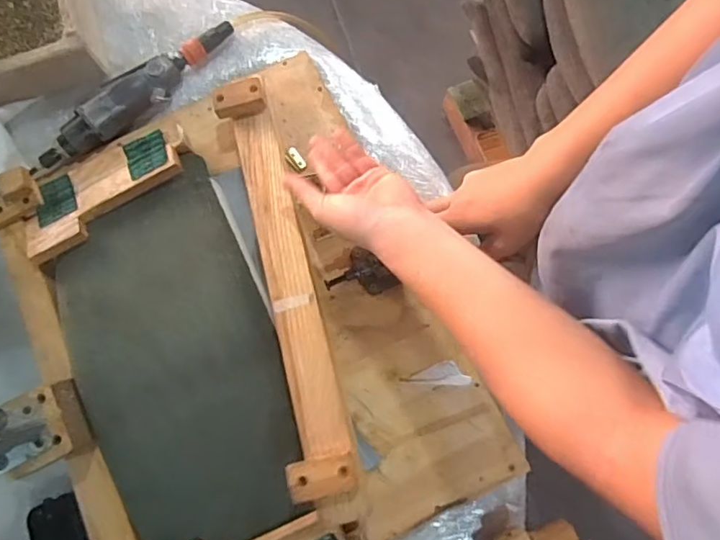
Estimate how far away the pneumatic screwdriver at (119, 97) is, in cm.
69.6
